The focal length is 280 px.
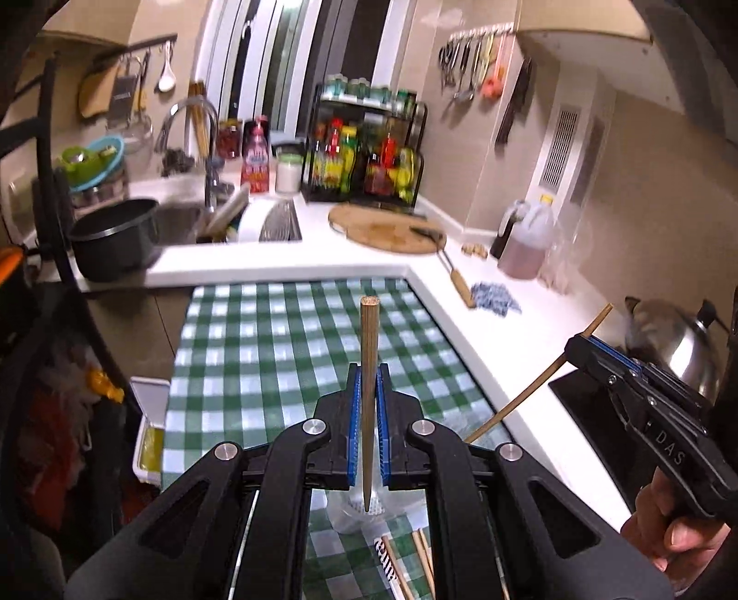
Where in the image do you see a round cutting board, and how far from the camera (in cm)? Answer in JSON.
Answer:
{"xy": [383, 226], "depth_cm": 76.9}

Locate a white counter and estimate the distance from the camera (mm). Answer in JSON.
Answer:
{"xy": [508, 333], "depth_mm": 507}

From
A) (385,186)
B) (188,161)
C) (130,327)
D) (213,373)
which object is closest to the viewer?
(213,373)

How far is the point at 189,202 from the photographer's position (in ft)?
2.650

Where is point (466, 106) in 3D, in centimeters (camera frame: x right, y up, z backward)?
(29.7, 59.5, -69.0)

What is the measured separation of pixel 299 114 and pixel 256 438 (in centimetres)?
108.6

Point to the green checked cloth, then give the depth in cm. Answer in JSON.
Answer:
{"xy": [277, 351], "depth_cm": 43.9}

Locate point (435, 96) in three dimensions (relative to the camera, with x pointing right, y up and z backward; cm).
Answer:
(23.9, 73.6, -81.6)

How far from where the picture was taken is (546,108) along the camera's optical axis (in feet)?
1.938

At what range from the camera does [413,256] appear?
695mm

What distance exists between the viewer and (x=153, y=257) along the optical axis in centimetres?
47.3

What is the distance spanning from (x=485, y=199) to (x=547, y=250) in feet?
0.767

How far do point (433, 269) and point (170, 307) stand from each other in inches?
24.47

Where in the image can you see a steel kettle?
[678, 337]

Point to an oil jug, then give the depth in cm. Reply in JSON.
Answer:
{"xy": [526, 240], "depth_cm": 65.9}

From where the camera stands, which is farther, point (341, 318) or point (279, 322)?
point (341, 318)

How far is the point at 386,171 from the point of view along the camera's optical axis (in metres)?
0.916

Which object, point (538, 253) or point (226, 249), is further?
point (538, 253)

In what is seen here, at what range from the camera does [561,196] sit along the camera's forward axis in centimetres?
65.6

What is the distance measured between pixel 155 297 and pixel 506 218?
91.2 cm

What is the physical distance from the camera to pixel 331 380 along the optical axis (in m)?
0.414

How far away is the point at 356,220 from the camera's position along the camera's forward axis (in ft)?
2.550

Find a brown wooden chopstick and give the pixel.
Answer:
(369, 351)
